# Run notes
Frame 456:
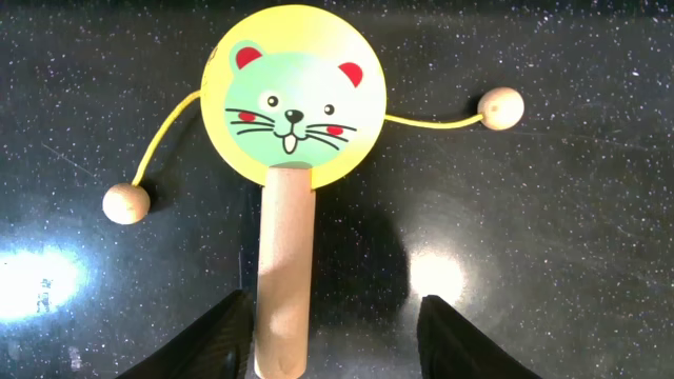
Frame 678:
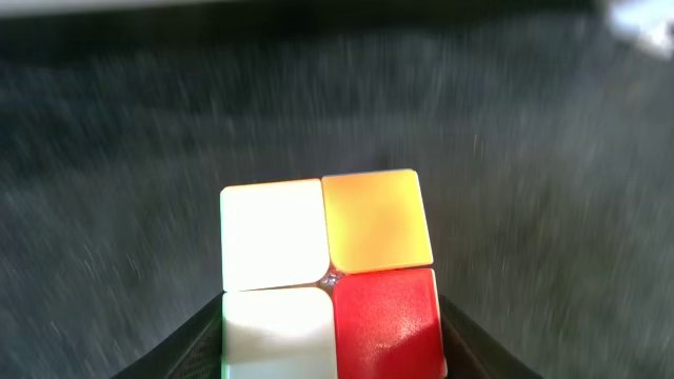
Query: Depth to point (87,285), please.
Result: 169 millimeters
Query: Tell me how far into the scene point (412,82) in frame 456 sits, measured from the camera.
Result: 107 millimeters
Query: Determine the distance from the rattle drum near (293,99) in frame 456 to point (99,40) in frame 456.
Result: 60 millimeters
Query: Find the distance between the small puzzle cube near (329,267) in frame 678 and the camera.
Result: 85 millimeters
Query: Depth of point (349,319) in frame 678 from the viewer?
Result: 81 millimeters
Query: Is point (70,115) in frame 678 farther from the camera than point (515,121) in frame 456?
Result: Yes
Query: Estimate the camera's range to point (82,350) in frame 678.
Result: 160 millimeters
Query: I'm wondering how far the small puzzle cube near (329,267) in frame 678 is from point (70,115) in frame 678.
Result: 198 millimeters
